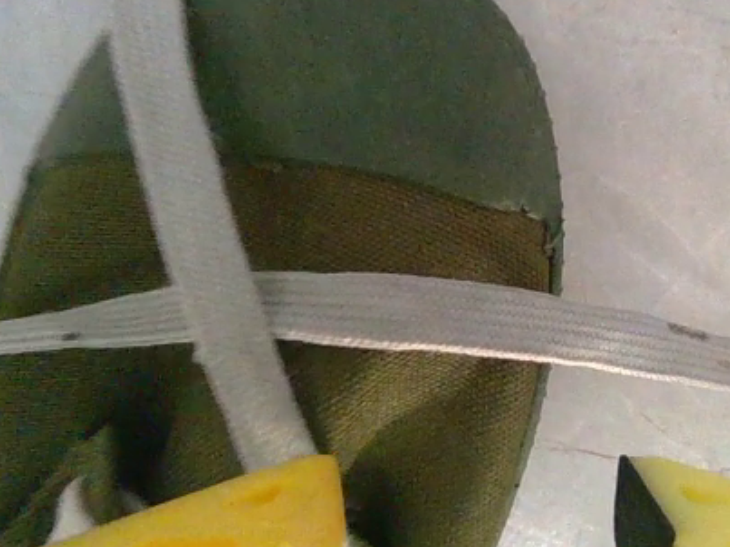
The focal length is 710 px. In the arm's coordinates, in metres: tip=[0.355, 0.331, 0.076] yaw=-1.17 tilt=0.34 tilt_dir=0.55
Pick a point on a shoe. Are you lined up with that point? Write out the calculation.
Shoe: at (368, 42)
Going straight down, the gripper lands at: (485, 421)
Offset right in the picture ~ -0.017 m
Offset up in the picture ~ 0.060 m
Picture right, in the arm's axes = (cos(yaw), sin(yaw)) = (cos(-1.17), sin(-1.17)) = (0.390, -0.921)
Picture up, in the arm's axes = (-sin(yaw), cos(yaw)) = (0.921, 0.390)
Move = offset right * picture right + offset up * picture up = -0.017 * (0.390, -0.921) + 0.060 * (0.921, 0.390) = (0.049, 0.039) m
Target = tip + move = (0.355, 0.331) + (0.049, 0.039) = (0.404, 0.370) m
Distance to move = sqrt(0.049**2 + 0.039**2) = 0.063 m
Lined up (within 0.02 m)? 0.063 >= 0.02, so no
